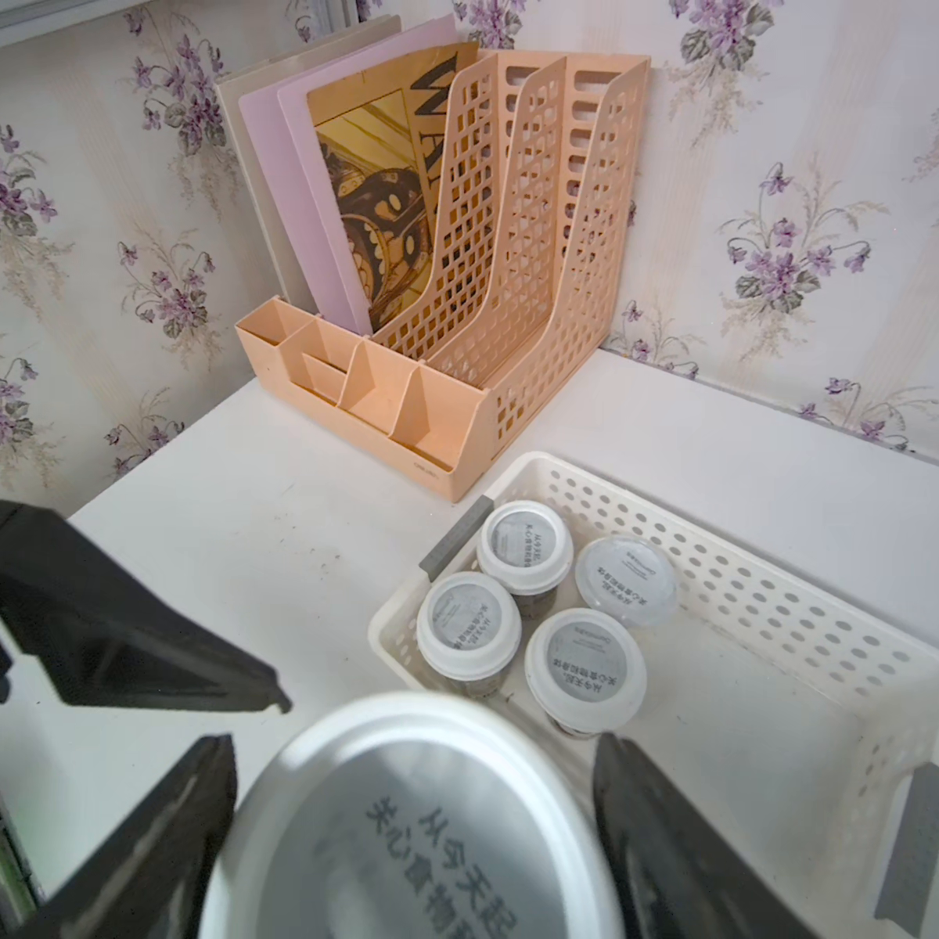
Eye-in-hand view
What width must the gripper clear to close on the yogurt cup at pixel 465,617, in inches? 2.7 in.
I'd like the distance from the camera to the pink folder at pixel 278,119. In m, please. 0.484 m.
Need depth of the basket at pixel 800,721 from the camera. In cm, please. 36.1 cm.
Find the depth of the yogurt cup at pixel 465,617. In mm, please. 372 mm.
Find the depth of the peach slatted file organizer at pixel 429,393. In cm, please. 54.1 cm.
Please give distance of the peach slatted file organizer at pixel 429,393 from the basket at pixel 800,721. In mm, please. 384 mm.
